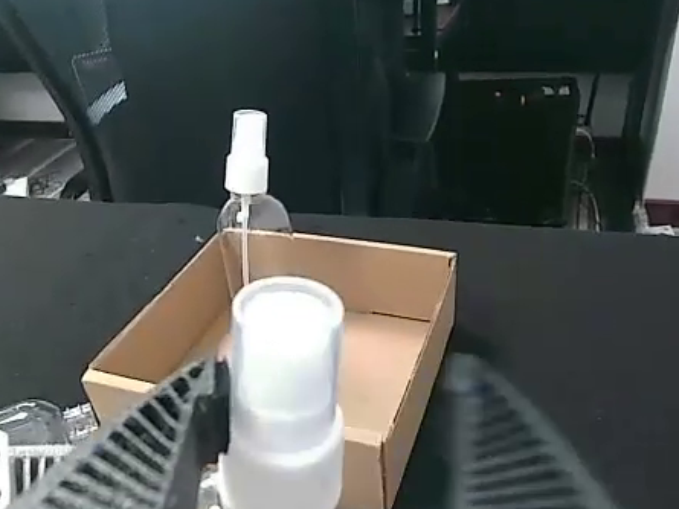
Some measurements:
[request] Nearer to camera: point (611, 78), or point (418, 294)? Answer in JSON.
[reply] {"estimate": "point (418, 294)"}
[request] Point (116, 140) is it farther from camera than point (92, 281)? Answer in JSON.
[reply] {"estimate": true}
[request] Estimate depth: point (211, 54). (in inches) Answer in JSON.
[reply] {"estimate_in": 27.7}
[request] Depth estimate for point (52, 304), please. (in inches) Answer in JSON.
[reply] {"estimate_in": 17.4}
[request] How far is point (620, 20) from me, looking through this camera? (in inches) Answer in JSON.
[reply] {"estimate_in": 55.0}
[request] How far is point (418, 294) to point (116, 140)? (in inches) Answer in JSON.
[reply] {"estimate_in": 20.0}
